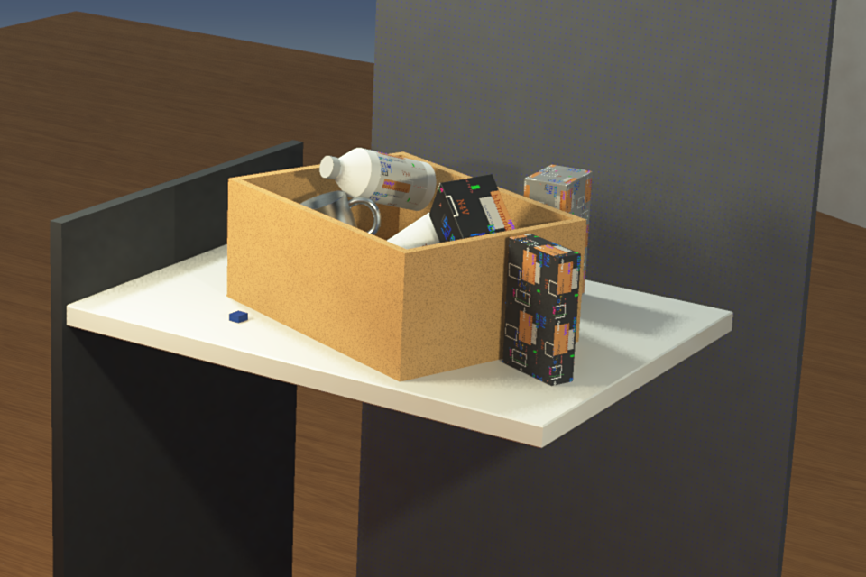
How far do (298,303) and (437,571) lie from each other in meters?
0.990

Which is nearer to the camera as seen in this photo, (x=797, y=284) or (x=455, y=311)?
(x=455, y=311)

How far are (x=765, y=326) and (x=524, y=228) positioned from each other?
646 mm

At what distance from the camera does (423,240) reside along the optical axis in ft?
10.154

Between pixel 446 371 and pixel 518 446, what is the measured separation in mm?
845

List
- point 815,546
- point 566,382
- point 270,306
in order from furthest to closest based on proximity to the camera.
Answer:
point 815,546 > point 270,306 > point 566,382

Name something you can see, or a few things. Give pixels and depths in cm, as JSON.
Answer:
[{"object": "bottle", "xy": [382, 178], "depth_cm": 318.0}]

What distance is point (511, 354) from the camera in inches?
118.60

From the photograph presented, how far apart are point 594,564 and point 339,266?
99.0 cm

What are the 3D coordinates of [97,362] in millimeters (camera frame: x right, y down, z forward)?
(-468, 104, 3265)

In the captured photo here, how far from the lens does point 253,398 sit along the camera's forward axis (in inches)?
142.77

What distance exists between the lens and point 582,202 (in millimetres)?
3256

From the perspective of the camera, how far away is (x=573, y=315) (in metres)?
2.944

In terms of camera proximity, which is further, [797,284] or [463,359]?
[797,284]

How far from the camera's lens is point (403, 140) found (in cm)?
378.5

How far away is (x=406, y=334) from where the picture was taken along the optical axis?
293.4 centimetres

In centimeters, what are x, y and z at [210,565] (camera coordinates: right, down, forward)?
(-34.4, 42.9, 361.6)

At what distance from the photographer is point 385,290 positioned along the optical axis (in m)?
2.941
